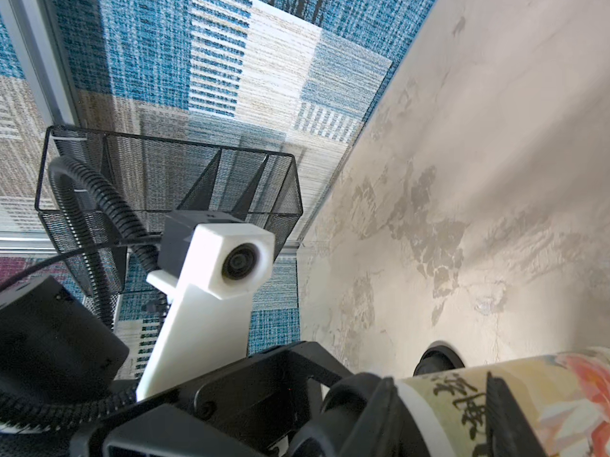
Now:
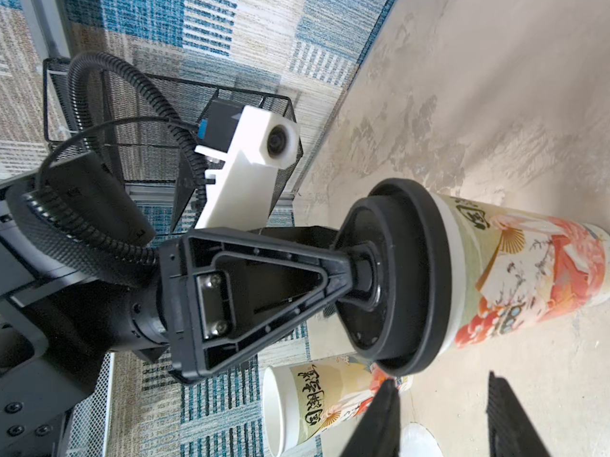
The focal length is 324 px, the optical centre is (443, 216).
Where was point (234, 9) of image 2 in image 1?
[239, 74]
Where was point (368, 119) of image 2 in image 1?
[369, 180]
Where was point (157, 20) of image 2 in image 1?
[163, 86]
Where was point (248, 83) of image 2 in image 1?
[253, 141]
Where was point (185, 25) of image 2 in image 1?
[191, 90]
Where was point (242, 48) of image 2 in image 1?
[248, 109]
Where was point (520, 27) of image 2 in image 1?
[522, 106]
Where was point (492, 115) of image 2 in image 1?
[493, 196]
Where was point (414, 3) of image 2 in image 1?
[417, 69]
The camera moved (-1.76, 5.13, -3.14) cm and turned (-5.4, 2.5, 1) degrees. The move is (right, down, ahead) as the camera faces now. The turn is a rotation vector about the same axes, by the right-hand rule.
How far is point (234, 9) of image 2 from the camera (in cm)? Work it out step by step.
Match in image 1: (239, 74)
Lens distortion: small, but non-square pixels can throw off triangulation
Depth: about 47.9 cm
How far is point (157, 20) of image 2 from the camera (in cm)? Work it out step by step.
Match in image 1: (163, 86)
Lens distortion: small, but non-square pixels can throw off triangulation
Depth: about 46.2 cm
